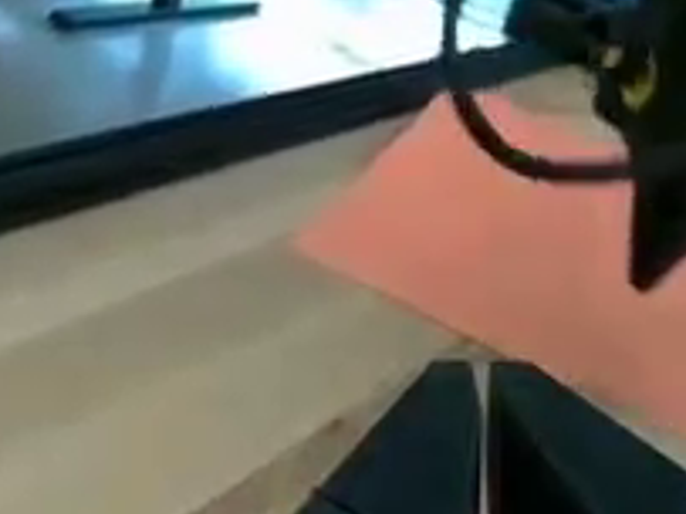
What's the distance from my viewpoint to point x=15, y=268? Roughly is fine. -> 39cm
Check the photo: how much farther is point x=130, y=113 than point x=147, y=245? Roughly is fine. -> 202cm
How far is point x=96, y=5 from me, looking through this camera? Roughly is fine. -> 286cm
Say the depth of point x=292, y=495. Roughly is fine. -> 33cm
